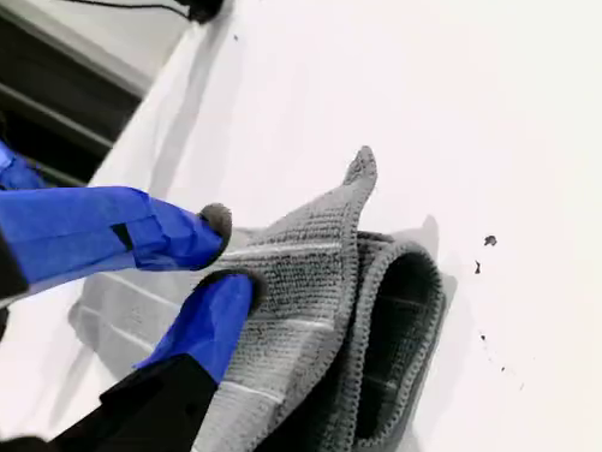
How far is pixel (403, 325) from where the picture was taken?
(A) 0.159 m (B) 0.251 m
A
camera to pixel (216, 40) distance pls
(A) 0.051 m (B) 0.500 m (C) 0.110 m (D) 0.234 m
B
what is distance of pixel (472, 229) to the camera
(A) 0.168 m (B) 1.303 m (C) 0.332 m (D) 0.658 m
A
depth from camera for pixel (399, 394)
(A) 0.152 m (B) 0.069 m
A
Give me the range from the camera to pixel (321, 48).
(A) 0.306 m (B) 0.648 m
A
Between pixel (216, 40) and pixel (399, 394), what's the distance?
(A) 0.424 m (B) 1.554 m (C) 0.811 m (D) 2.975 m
A
